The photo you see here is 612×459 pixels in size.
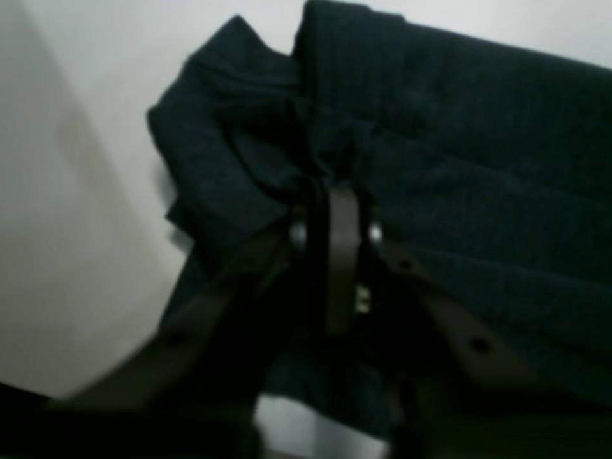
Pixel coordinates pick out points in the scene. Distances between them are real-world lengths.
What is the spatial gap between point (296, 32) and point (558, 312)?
0.448ft

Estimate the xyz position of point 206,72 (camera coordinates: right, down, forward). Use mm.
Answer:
(-35, -55, 125)

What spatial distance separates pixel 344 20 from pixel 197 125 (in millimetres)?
62

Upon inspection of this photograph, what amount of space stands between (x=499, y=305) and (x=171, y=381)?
0.358 ft

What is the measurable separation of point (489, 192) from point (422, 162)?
0.026 metres

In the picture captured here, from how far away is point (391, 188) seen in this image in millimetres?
120

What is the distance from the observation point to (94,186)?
0.142 m

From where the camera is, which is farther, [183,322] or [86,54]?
[86,54]

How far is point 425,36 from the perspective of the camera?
118 millimetres

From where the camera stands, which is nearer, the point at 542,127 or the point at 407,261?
the point at 407,261

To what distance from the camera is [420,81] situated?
117 millimetres

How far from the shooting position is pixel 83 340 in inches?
5.80

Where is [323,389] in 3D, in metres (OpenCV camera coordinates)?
(0.007, 0.059, 0.127)

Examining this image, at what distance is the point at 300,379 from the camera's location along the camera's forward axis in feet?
0.424

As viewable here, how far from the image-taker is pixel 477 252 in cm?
11.9

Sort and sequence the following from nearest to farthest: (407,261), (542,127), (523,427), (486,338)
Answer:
1. (523,427)
2. (486,338)
3. (407,261)
4. (542,127)

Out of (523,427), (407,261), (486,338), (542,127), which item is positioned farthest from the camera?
(542,127)

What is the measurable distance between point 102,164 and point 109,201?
15 mm

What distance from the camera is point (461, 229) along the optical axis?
119 mm

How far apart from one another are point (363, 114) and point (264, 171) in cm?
4.0

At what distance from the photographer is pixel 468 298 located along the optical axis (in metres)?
0.118

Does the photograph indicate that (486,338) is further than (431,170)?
No

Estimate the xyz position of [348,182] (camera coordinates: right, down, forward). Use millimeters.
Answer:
(15, -16, 118)
